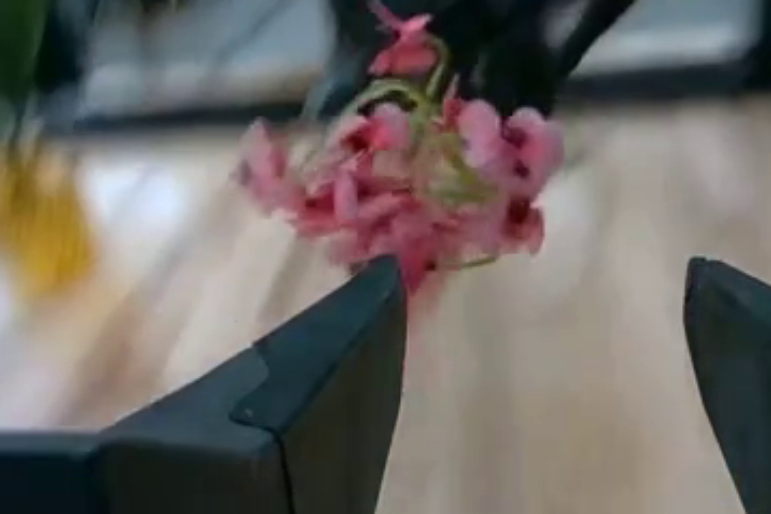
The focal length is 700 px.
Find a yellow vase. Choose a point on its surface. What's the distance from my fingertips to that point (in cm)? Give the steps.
Where the fingertips would meet: at (548, 287), depth ≈ 11.0 cm
Yellow vase: at (35, 222), depth ≈ 47.7 cm
Ahead = object depth - fingertip depth = 47.7 - 11.0 = 36.7 cm
Right of the fingertips ≈ -32.0 cm
Down from the fingertips ≈ 2.0 cm
Distance = sqrt(ahead^2 + right^2 + down^2) = sqrt(36.7^2 + (-32.0)^2 + 2.0^2) = 48.7 cm
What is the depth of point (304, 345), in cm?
7.5
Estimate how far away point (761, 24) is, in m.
0.624
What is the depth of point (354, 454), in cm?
7.8
